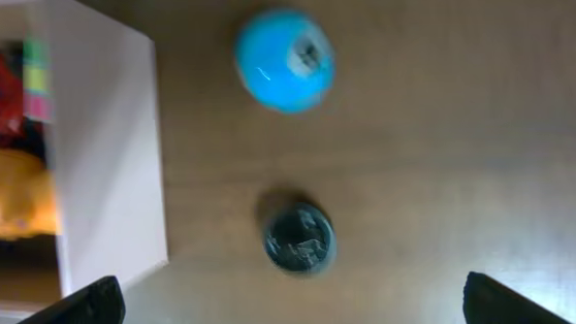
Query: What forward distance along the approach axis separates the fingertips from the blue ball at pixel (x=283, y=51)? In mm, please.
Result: Roughly 134 millimetres.
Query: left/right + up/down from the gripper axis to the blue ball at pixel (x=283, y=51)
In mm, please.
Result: Left 1 millimetre and up 55 millimetres.
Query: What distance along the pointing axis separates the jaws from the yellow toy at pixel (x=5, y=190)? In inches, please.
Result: Roughly 5 inches.
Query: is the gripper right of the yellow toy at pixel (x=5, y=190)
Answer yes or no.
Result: Yes.
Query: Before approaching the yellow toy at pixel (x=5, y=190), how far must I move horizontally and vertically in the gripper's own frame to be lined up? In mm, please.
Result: Left 202 millimetres and down 40 millimetres.
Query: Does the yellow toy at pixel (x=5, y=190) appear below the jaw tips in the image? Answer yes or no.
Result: No.
